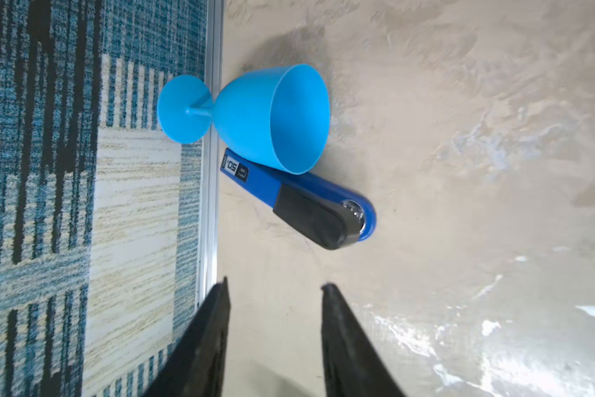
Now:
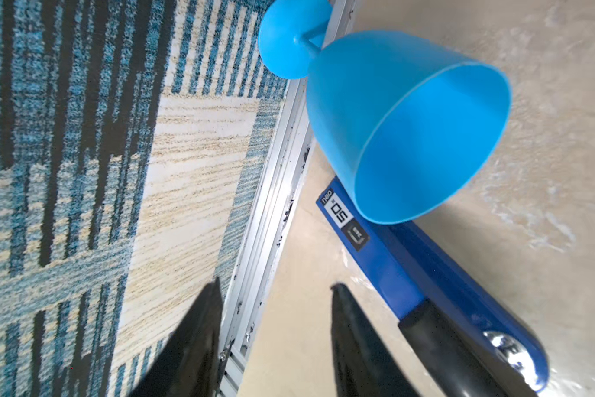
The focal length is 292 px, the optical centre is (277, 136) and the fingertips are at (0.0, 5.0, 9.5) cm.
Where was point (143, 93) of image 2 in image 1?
[84, 126]
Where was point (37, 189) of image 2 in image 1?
[11, 194]
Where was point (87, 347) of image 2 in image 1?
[56, 363]
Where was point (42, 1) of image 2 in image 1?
[15, 70]
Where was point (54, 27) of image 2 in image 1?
[22, 84]
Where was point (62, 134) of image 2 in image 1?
[28, 153]
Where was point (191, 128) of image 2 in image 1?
[126, 153]
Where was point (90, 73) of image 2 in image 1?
[46, 112]
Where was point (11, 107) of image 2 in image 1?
out of view
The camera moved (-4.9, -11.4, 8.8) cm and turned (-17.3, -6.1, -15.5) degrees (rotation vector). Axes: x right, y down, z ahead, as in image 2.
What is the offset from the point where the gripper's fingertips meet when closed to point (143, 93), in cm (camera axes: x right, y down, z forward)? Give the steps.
In image 1: (84, 126)
Lens distortion: small
Without the rotation = (84, 126) rotated by (17.3, 6.1, 15.5) degrees = (134, -11)
Disparity in y = -11 - 93 = -104 px
Pixels from centre = -11 - 136 = -147 px
Depth = (focal length × move down - pixels from centre × move ahead) / disparity = (292 × (-11.4) - (-147) × 8.8) / (-104) = (-3328.8 - (-1293.6)) / (-104) = -2035.2 / (-104) = 19.6 cm
Right of the camera ≈ -9.0 cm
Down from the camera ≈ -2.7 cm
Offset = (right, down, depth) - fingertips = (-9.0, -2.7, 19.6) - (0.0, 5.0, 9.5) = (-9.0, -7.7, 10.1) cm
Is that point where the fingertips would close? no
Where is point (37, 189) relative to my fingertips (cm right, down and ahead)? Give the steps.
In image 1: (11, 194)
Lens distortion: small
Without the rotation = (11, 194) rotated by (17.3, 6.1, 15.5) degrees = (64, 40)
Disparity in y = 40 - 189 = -149 px
Pixels from centre = 40 - 136 = -96 px
Depth = (focal length × move down - pixels from centre × move ahead) / disparity = (292 × (-11.4) - (-96) × 8.8) / (-149) = (-3328.8 - (-844.8)) / (-149) = -2484 / (-149) = 16.7 cm
Right of the camera ≈ -13.8 cm
Down from the camera ≈ 2.8 cm
Offset = (right, down, depth) - fingertips = (-13.8, 2.8, 16.7) - (0.0, 5.0, 9.5) = (-13.8, -2.2, 7.2) cm
Is that point where the fingertips would close? no
